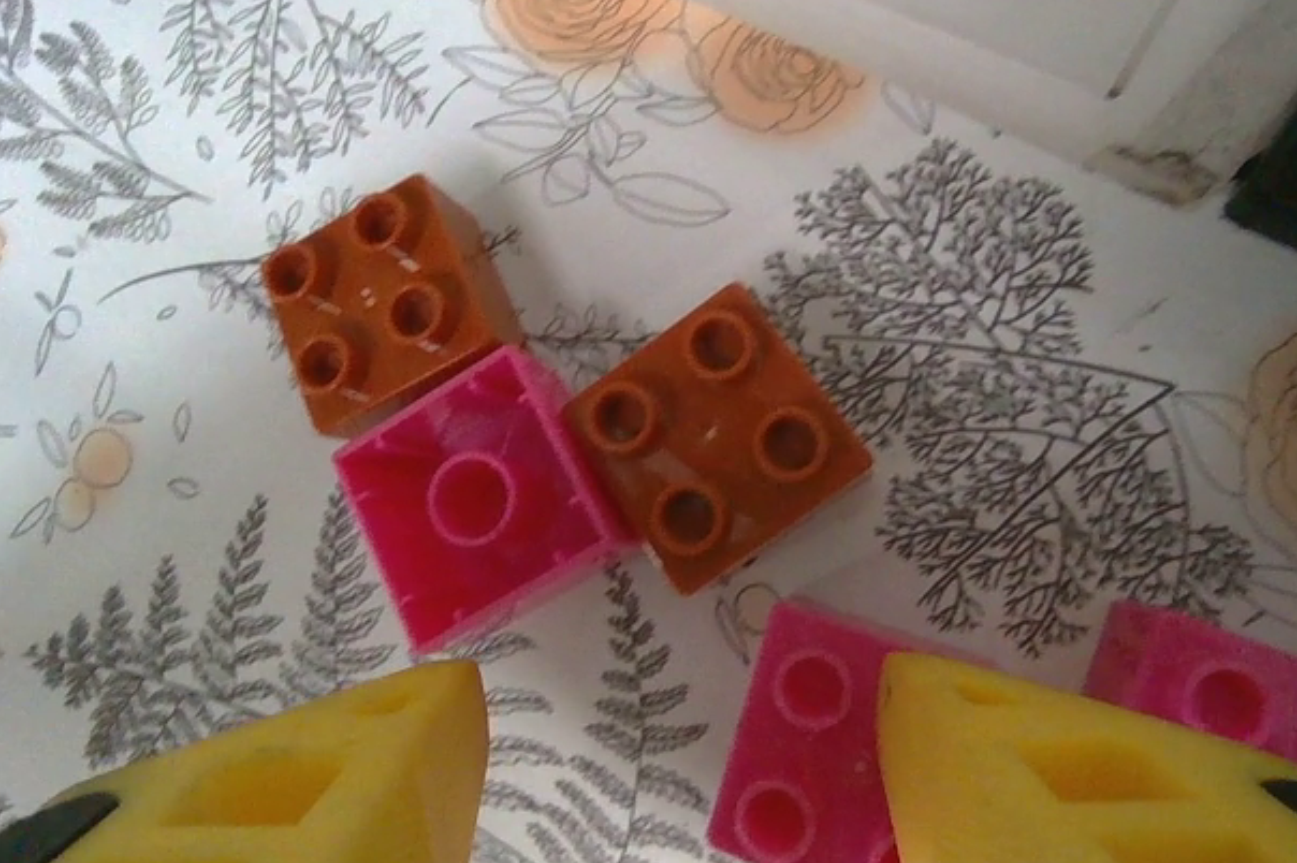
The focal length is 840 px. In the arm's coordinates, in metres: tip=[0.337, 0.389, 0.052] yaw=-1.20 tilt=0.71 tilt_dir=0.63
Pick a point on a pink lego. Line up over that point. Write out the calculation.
Pink lego: at (806, 778)
Where the gripper would land: (730, 669)
Error right in the picture ≈ 0.012 m
Error up in the picture ≈ -0.011 m
Picture right, in the arm's axes = (cos(yaw), sin(yaw)) = (cos(-1.20), sin(-1.20)) = (0.362, -0.932)
Picture up, in the arm's axes = (-sin(yaw), cos(yaw)) = (0.932, 0.362)
Move = error right × picture right + error up × picture up = 0.012 × (0.362, -0.932) + (-0.011) × (0.932, 0.362) = (-0.006, -0.015) m
Target = tip + move = (0.337, 0.389) + (-0.006, -0.015) = (0.331, 0.374) m
Distance to move = √((-0.006)² + (-0.015)²) = 0.016 m
Lined up before moving (within 0.02 m)? 0.016 < 0.02, so yes
